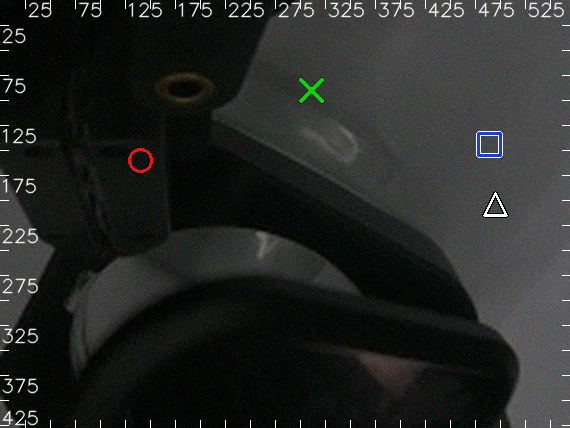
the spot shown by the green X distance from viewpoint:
19 cm
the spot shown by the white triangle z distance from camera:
21 cm
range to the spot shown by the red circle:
8 cm
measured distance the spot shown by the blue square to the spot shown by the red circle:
14 cm
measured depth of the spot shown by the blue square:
20 cm
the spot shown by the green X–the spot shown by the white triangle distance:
6 cm
